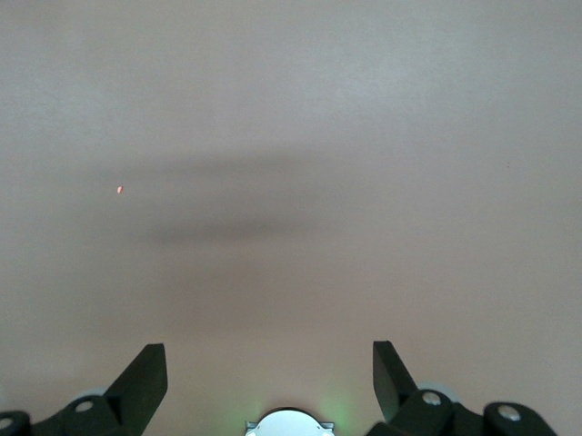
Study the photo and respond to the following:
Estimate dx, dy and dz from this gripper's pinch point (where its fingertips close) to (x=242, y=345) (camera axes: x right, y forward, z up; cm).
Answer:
(-8.7, 51.2, -18.3)

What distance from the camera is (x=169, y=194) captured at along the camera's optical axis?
1.979 feet

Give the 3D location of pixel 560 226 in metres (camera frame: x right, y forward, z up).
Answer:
(0.450, 0.586, -0.012)

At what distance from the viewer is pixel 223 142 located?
57.6 cm

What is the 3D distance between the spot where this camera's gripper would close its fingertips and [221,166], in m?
0.46

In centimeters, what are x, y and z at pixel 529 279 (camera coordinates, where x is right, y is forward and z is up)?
(41.6, 61.4, -10.6)

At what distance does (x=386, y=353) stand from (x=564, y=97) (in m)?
0.60

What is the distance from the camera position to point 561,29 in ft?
1.67

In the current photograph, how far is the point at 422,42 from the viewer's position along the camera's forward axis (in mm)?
523

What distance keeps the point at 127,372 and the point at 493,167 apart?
602 mm

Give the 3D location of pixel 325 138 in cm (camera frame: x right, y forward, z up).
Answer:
(5.1, 56.7, 13.0)

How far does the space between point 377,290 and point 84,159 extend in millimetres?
558

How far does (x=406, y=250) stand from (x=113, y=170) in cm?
52.3

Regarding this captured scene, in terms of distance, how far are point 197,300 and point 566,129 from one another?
68.0cm

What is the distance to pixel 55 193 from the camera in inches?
24.08

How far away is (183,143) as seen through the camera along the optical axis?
22.80 inches

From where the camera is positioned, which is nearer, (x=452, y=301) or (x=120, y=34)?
(x=120, y=34)

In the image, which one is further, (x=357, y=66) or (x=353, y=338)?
(x=353, y=338)

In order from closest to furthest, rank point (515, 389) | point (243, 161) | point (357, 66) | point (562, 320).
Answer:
point (357, 66) < point (243, 161) < point (562, 320) < point (515, 389)

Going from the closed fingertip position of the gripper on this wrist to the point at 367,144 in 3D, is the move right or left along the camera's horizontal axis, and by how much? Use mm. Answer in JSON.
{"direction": "right", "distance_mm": 131}

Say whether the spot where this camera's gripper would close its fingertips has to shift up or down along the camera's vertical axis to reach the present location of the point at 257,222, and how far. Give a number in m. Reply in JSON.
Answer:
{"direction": "up", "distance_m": 0.054}

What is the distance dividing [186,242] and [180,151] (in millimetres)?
159

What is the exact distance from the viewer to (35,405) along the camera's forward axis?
0.74m

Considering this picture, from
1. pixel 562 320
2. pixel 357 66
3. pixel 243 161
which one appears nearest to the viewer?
pixel 357 66

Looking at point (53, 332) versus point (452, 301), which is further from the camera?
point (53, 332)

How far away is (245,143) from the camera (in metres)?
0.57

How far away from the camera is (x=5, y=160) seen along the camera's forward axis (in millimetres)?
600
